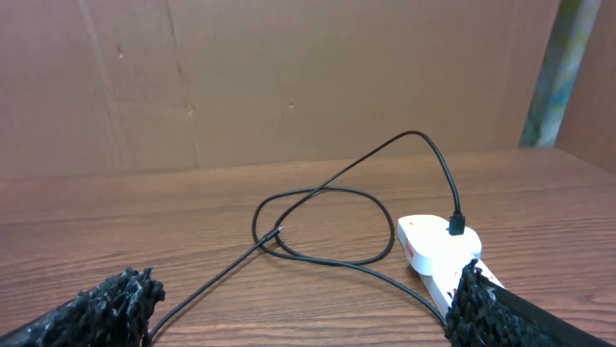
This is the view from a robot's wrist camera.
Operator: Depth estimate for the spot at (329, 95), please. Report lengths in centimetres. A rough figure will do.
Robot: 59 centimetres
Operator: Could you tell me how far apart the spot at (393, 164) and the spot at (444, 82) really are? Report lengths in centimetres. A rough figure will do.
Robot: 18 centimetres
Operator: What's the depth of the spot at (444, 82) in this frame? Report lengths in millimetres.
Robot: 587 millimetres
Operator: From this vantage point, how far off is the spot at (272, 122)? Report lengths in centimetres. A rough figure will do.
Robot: 60 centimetres
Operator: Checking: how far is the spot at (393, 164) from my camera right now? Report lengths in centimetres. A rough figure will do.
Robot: 60 centimetres
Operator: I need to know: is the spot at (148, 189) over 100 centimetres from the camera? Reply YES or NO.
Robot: NO
